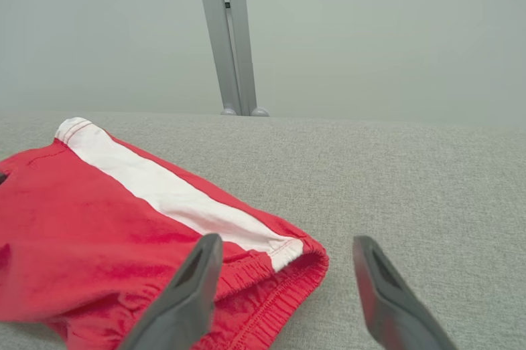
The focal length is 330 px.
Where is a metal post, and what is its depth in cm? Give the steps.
Location: (232, 43)
Edge pixels: (212, 50), (250, 43)
Size in pixels = sqrt((250 - 212)^2 + (50 - 43)^2) = 39 px
Actual size ≈ 7.8 cm
Depth = focal length * actual size / size in pixels = 330 * 7.8 / 39 = 66.0 cm
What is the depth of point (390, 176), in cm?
30.1
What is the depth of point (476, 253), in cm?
23.4
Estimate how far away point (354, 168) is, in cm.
31.3
